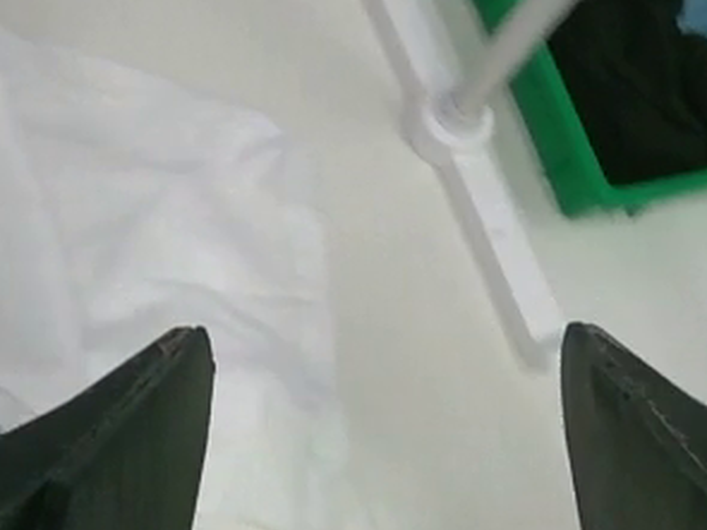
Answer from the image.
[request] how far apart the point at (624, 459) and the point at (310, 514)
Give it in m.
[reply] 0.448 metres
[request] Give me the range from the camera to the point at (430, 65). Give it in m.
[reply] 0.665 metres
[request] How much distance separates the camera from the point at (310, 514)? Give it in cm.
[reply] 53.6 centimetres
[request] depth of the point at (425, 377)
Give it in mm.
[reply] 592 millimetres
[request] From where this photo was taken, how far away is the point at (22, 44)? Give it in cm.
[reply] 58.3 centimetres
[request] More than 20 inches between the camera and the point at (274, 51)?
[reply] yes
